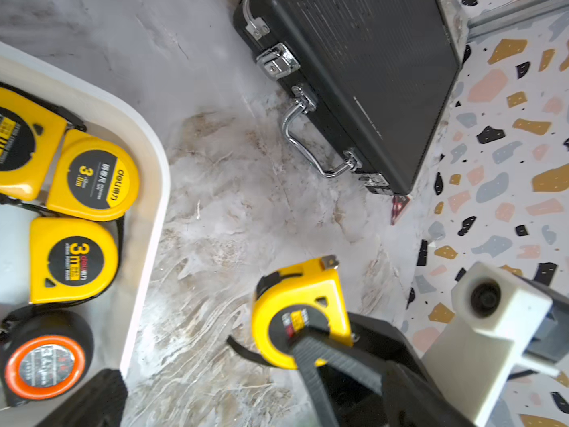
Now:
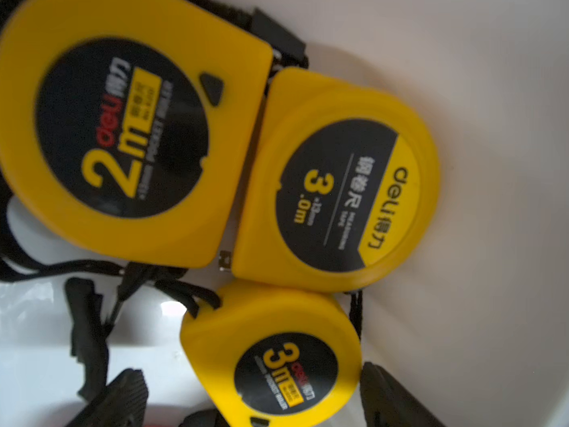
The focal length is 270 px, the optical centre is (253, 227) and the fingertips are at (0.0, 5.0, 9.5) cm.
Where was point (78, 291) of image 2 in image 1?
out of view
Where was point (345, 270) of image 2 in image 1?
[101, 208]
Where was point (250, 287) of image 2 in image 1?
[58, 213]
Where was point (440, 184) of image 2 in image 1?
[141, 180]
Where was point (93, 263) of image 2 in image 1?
out of view
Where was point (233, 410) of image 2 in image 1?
[38, 270]
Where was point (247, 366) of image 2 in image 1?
[59, 248]
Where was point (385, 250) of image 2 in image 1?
[118, 201]
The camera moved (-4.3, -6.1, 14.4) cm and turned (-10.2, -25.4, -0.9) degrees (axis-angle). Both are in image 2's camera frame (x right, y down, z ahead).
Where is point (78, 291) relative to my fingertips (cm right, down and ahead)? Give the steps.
Same point in image 1: out of view, so can't triangulate
Depth ~ 8.7 cm
Right of the camera ~ -5.7 cm
Down from the camera ~ 1.9 cm
From the fingertips = (right, down, depth) - fingertips = (-5.7, 1.9, 8.7) - (0.0, 5.0, 9.5) = (-5.7, -3.1, -0.8) cm
Between the fingers? no
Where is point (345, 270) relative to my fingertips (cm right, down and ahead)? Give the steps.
Same point in image 1: (101, 208)
Lens distortion: small
Corrected for the turn = (101, 208) rotated by (10.2, 25.4, 0.9) degrees = (233, 162)
Shift in x = 233 - 345 = -112 px
Pixels from centre = 233 - 253 = -20 px
Depth = (focal length * move right - pixels from centre * move ahead) / shift = (270 * (-4.3) - (-20) * 14.4) / (-112) = (-1161 - (-288)) / (-112) = -873 / (-112) = 7.8 cm
Right of the camera = (x - centre x) * depth / focal length = (345 - 253) * 7.8 / 270 = 2.7 cm
Down from the camera = (y - centre y) * depth / focal length = (270 - 227) * 7.8 / 270 = 1.2 cm
From the fingertips = (right, down, depth) - fingertips = (2.7, 1.2, 7.8) - (0.0, 5.0, 9.5) = (2.7, -3.8, -1.7) cm
Between the fingers? no
